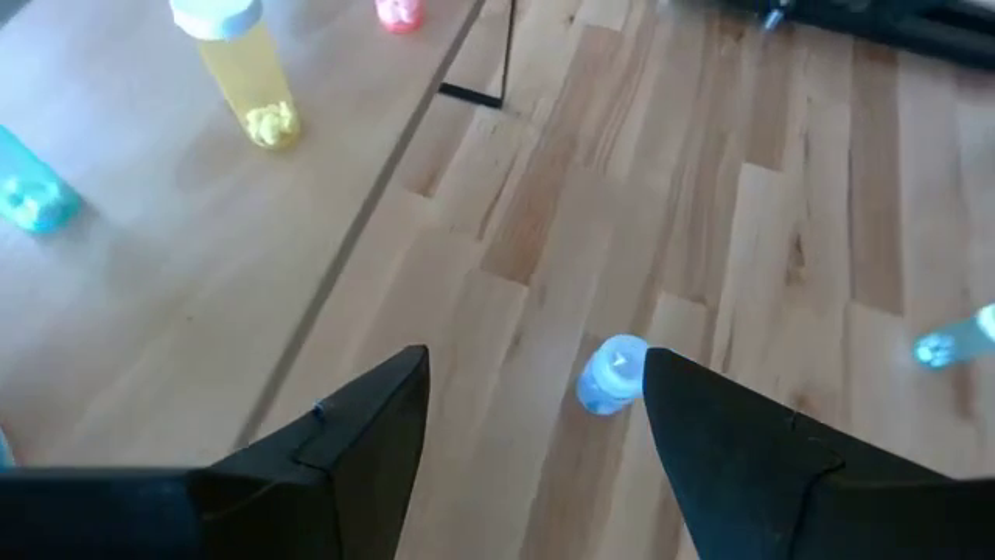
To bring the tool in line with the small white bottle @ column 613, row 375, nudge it right.
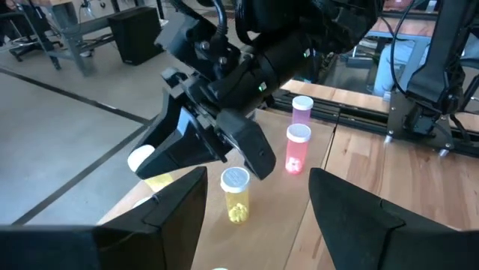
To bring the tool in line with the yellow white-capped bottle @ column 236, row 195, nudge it left.
